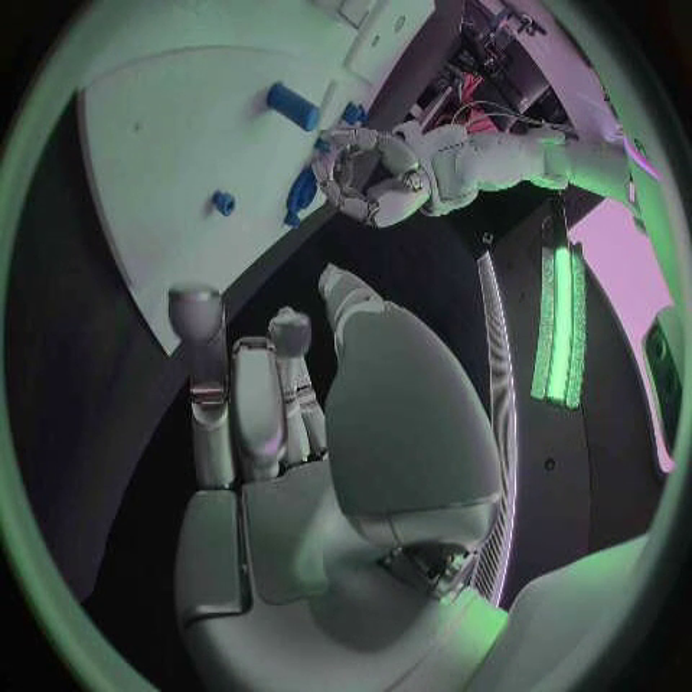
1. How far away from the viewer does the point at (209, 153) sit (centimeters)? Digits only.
9
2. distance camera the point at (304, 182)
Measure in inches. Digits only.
9
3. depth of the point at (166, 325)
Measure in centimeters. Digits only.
15
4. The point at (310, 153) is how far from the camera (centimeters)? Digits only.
20
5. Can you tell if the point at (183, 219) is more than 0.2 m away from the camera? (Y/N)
N
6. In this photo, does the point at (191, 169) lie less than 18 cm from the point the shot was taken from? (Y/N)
Y
